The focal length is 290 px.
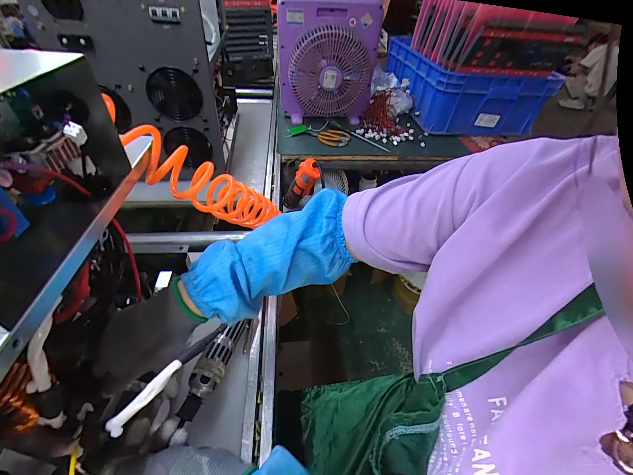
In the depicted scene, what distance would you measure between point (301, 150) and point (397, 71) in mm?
660

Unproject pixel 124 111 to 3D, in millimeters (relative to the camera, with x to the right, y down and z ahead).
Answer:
(-421, -274, 635)

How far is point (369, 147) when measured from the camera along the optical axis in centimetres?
91.5

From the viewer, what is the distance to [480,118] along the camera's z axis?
38.62 inches

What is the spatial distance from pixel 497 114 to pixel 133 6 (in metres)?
1.040

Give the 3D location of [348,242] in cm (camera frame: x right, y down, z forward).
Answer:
(3.5, 0.6, 31.7)

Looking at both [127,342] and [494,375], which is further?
[127,342]

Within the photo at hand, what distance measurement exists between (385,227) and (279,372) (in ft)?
2.953

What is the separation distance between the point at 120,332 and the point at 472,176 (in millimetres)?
388

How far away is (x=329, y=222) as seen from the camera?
0.317m

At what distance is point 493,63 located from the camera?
34.22 inches

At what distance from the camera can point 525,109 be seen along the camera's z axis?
3.175ft

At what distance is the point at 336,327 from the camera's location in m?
1.268

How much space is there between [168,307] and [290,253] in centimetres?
15.6

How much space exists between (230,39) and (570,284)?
49.69 inches

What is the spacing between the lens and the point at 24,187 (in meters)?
0.229

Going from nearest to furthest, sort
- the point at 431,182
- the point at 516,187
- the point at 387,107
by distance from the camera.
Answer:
the point at 516,187 → the point at 431,182 → the point at 387,107

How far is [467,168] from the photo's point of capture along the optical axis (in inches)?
9.79

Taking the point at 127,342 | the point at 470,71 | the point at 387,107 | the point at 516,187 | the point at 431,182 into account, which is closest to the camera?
the point at 516,187

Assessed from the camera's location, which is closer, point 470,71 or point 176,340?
point 176,340

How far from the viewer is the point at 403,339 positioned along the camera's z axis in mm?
1247

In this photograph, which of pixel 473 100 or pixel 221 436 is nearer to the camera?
pixel 221 436

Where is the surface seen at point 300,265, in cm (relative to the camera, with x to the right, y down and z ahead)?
(-1.9, 3.3, 34.3)
